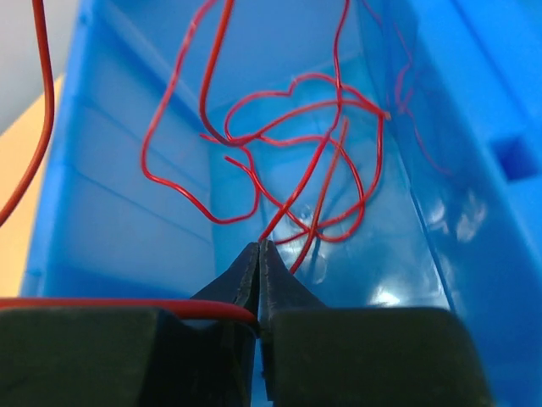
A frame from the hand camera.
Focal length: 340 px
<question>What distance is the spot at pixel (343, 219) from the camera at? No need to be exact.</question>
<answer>around 19 centimeters</answer>
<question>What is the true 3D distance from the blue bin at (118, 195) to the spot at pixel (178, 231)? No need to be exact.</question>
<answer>around 4 centimeters</answer>
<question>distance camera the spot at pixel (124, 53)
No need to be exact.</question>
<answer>around 18 centimeters</answer>
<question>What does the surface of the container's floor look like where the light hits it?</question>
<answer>It is smooth and glossy, with bright white glints of reflected light.</answer>
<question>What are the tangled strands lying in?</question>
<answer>A blue plastic bin</answer>
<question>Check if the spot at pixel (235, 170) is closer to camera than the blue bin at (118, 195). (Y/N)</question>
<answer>N</answer>
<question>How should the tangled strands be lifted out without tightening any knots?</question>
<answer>Grip one loose strand gently and lift it slowly, easing the loops apart rather than pulling hard.</answer>
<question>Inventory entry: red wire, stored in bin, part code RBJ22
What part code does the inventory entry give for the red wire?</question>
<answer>The part code given for the red wire is RBJ22.</answer>
